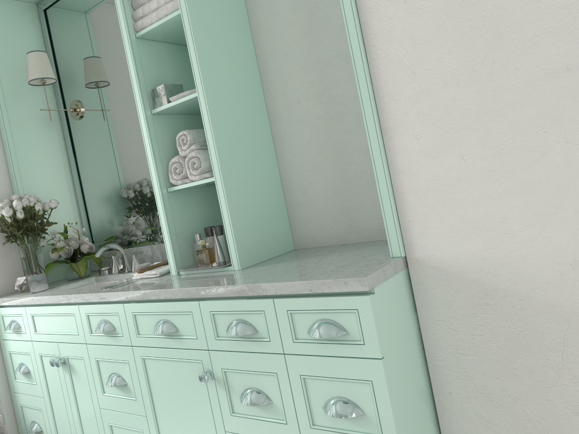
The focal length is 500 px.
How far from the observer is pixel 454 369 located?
180cm

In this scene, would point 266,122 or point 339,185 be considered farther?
point 266,122

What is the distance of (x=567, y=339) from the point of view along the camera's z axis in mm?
1569

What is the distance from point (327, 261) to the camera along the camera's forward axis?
208 centimetres

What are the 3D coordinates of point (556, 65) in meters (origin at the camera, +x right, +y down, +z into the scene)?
(0.79, -0.39, 1.49)

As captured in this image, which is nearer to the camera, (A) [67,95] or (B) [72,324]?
(B) [72,324]

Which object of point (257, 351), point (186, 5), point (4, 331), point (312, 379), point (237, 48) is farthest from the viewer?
point (4, 331)

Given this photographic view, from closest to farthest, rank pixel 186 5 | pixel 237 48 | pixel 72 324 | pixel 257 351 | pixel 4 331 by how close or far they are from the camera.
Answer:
pixel 257 351 → pixel 186 5 → pixel 237 48 → pixel 72 324 → pixel 4 331

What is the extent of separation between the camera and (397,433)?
5.34 ft

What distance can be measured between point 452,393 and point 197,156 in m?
1.53

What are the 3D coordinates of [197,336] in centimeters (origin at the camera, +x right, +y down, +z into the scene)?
(-39, 60, 214)

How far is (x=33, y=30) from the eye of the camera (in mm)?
3737

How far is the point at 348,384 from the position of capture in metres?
1.72

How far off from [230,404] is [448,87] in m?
1.50

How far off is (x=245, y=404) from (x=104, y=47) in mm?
2561

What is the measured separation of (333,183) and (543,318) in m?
1.15

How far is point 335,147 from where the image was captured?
245cm

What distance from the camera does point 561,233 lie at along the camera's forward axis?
5.06 ft

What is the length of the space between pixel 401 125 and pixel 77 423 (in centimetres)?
245

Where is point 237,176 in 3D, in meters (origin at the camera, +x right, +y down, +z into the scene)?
(-0.25, -0.10, 2.40)

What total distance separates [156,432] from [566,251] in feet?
6.47

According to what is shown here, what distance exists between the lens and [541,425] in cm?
165

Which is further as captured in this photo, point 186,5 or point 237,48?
point 237,48
